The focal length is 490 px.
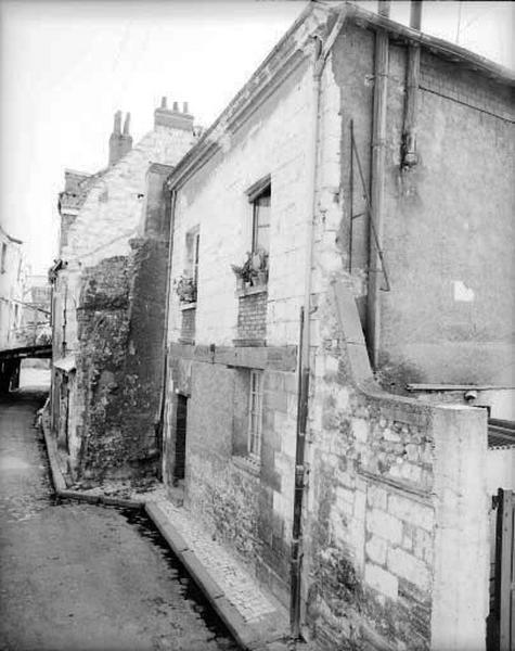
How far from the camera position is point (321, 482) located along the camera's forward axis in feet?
17.3

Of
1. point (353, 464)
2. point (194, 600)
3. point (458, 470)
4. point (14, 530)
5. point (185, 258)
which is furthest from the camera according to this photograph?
point (185, 258)

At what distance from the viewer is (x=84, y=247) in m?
15.1

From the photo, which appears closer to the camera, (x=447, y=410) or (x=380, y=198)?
(x=447, y=410)

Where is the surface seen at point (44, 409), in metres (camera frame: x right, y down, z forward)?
(-8.98, 3.55, 20.88)

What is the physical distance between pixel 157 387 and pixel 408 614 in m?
8.08

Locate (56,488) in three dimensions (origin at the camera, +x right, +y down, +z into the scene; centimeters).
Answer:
(-425, 345, 1045)

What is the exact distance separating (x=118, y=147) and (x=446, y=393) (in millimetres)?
16292

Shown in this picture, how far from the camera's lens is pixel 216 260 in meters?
8.43

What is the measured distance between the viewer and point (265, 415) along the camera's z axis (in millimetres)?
6496

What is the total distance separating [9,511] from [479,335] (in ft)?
28.9

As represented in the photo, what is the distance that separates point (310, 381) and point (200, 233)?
4.82 metres

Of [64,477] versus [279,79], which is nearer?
[279,79]

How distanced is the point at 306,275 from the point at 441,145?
8.08ft

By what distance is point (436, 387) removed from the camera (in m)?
5.72

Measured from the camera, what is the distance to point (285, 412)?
6.01 metres

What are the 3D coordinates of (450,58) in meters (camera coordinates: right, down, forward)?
(2.34, -3.24, 5.98)

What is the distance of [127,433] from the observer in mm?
10930

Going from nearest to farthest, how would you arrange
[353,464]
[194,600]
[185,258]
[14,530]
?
1. [353,464]
2. [194,600]
3. [14,530]
4. [185,258]

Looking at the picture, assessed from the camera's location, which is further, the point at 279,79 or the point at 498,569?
the point at 279,79

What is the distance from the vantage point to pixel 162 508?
30.9 ft

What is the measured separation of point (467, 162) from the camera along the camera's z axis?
631 centimetres

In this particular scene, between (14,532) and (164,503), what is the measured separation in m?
2.64
